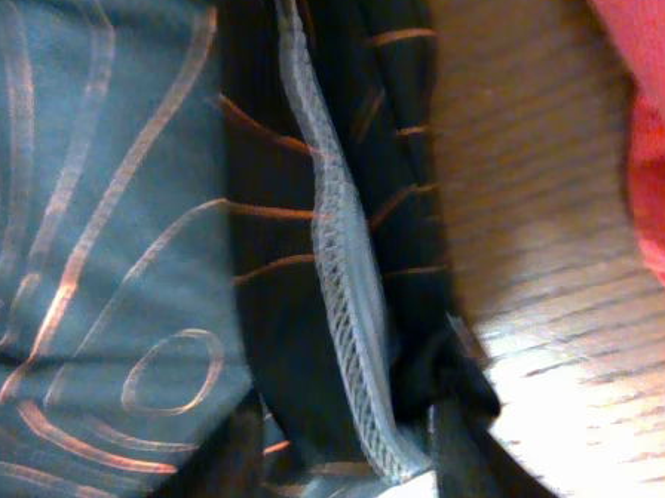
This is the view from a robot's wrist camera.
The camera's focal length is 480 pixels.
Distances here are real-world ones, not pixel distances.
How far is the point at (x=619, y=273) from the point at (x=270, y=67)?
approximately 7.0 centimetres
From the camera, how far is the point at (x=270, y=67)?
approximately 7.5 centimetres
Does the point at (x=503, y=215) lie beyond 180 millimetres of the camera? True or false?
false
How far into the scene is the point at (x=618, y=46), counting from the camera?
approximately 6.8 centimetres
